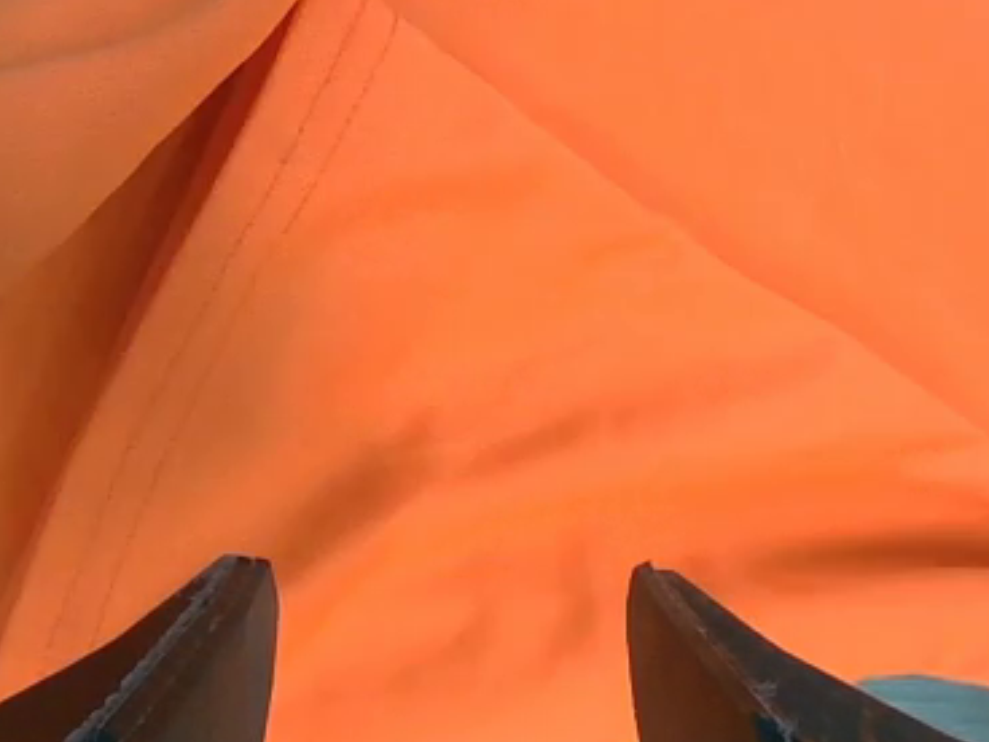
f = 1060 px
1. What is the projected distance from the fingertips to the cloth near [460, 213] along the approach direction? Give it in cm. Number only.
9.7
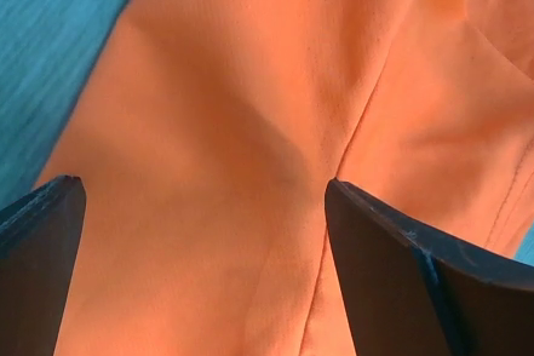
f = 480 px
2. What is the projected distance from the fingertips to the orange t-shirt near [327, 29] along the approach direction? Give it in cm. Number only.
3.6
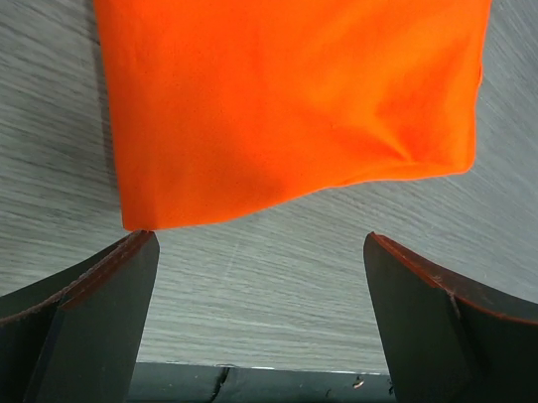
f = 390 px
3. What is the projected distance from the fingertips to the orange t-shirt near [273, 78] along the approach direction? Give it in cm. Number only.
5.3
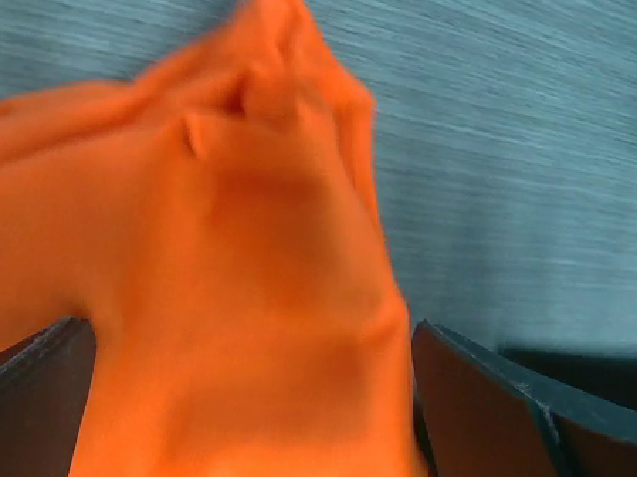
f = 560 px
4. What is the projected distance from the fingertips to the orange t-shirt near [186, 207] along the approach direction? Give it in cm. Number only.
4.4
